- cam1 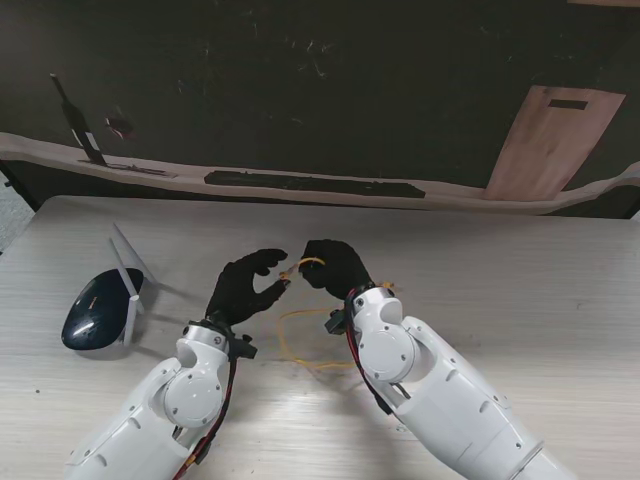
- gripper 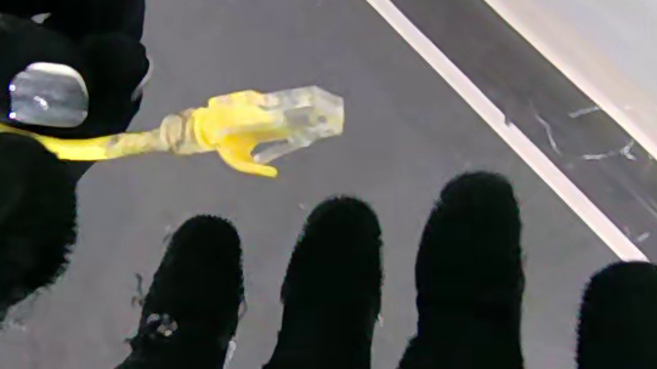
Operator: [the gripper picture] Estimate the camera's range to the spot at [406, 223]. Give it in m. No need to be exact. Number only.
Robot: 0.51
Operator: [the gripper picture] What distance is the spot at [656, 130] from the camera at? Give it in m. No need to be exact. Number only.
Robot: 0.44
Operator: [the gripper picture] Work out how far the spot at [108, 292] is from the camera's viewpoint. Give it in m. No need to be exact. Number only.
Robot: 0.58
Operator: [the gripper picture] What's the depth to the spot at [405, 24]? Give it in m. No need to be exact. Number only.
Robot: 0.53
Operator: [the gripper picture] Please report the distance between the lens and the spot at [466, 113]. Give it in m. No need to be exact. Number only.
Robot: 0.51
